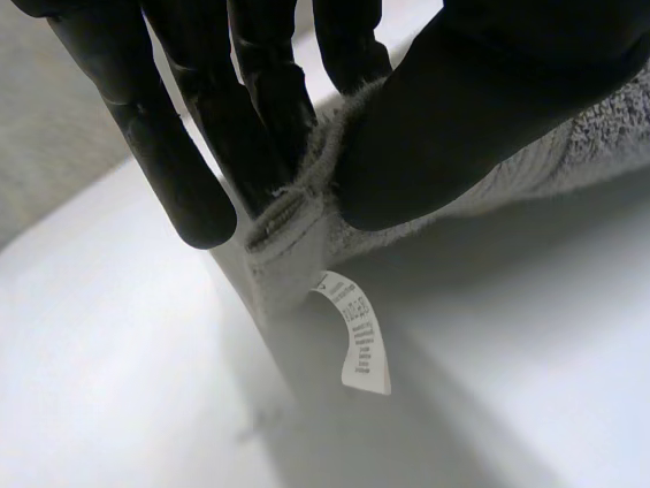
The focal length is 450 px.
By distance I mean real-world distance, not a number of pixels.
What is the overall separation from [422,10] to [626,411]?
21.56 inches

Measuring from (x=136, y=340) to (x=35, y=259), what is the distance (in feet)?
1.055

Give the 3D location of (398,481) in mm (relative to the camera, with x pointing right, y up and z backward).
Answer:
(29, -93, -176)

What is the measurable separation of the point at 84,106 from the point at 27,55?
0.086 m

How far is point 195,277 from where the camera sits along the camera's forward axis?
0.351m

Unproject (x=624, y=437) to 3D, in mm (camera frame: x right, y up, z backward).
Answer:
(101, -66, -152)

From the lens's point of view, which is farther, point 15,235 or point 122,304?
point 15,235

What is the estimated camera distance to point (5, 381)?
0.385 metres

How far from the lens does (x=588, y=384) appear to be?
0.545ft

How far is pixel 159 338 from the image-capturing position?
12.48 inches

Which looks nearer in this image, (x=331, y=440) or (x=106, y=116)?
(x=331, y=440)

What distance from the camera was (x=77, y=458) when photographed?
274mm

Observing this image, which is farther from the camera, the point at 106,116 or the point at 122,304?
the point at 106,116

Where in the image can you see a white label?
(356,335)

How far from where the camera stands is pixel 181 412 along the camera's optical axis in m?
0.258

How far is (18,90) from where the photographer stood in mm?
590

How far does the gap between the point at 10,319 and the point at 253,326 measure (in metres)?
0.340

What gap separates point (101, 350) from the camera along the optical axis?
0.344 metres
